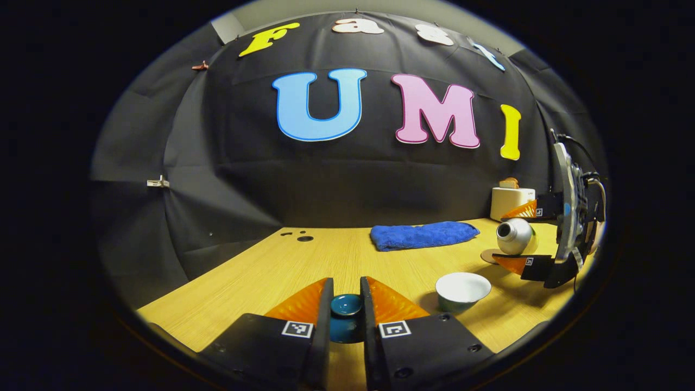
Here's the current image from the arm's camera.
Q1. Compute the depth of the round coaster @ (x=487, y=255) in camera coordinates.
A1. 30.8 centimeters

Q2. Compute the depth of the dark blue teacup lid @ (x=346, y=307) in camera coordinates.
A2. 10.5 centimeters

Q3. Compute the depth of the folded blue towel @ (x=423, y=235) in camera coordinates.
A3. 46.7 centimeters

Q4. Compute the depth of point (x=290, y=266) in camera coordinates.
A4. 34.7 centimeters

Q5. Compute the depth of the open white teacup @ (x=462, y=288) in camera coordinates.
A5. 18.2 centimeters

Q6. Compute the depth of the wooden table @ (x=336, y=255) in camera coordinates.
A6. 42.2 centimeters

